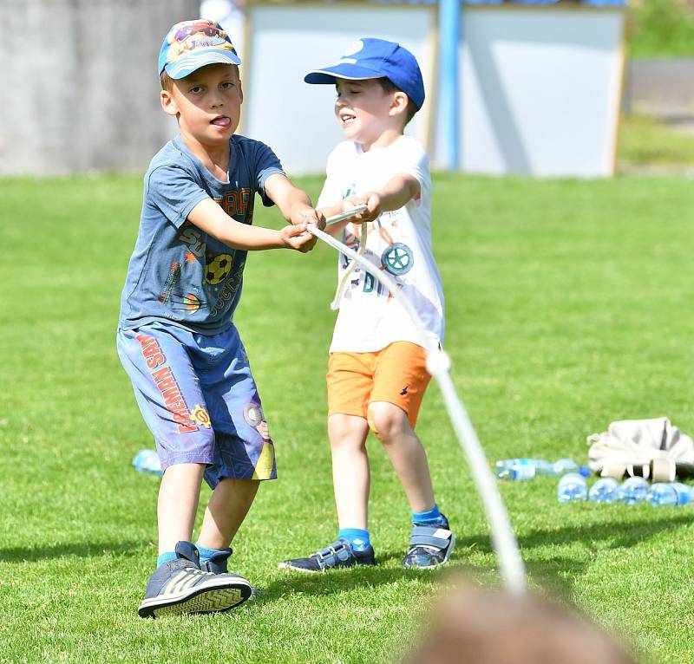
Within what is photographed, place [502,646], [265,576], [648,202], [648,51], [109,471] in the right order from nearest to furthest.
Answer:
[502,646], [265,576], [109,471], [648,202], [648,51]

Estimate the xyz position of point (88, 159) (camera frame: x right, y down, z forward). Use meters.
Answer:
(-3.27, -2.18, 33.66)

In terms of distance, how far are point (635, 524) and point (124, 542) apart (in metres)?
1.94

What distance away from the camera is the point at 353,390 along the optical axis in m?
9.06

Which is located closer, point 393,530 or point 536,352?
point 393,530

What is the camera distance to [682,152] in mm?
43469

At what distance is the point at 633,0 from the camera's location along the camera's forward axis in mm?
75625

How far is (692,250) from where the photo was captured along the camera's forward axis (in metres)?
25.9

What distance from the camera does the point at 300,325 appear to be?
63.2 feet

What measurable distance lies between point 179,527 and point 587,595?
4.51 feet

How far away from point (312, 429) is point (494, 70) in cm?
2170

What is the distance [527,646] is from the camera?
2592mm

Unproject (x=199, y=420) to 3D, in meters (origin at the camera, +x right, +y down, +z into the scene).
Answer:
(-0.44, 0.26, 7.81)

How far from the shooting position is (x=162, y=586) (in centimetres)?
741

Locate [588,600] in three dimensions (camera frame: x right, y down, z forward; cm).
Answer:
(74, 82, 813)

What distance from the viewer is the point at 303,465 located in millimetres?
12008

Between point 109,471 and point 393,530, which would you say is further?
point 109,471

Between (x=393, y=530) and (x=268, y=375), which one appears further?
(x=268, y=375)

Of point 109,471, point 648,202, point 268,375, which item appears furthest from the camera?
point 648,202

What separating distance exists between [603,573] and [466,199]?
22.8 m

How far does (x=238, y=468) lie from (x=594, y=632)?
18.2 ft

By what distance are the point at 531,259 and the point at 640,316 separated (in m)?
5.39

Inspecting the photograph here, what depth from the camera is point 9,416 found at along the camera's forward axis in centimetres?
1375
